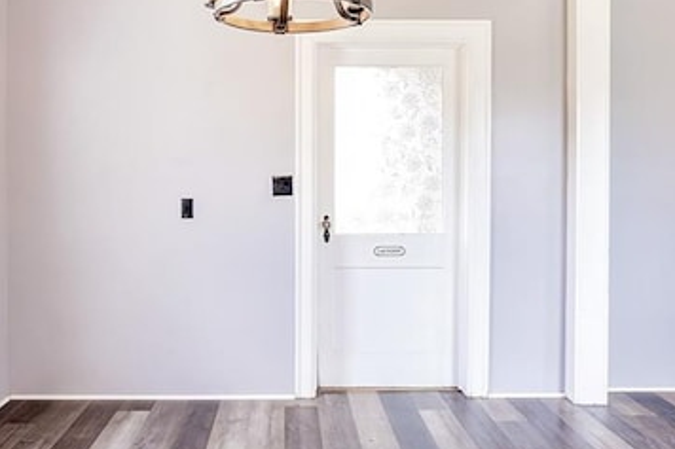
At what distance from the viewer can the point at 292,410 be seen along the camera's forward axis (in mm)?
3404

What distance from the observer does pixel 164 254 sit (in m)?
3.44

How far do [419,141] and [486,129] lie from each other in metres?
0.39

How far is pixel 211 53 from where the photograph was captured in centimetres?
334

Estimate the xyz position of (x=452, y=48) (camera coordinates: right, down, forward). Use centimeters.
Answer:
(67, -105, 358)

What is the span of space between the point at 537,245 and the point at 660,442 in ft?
3.67

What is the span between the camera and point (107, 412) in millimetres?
3309

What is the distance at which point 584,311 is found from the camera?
349 centimetres

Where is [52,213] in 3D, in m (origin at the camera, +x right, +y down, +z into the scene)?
(-1.62, -0.07, 3.36)

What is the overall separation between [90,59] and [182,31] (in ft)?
1.80

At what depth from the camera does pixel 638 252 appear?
3.71 m

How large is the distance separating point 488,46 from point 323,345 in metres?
2.00

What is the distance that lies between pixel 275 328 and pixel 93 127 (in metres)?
1.54

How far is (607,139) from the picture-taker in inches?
135

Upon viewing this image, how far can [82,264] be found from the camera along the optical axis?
3.40m

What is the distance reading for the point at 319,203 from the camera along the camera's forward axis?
3.61 metres

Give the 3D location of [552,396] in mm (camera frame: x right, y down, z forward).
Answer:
(1225, 979, 3660)

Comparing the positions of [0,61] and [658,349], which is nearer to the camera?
[0,61]

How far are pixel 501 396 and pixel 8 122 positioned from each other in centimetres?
321
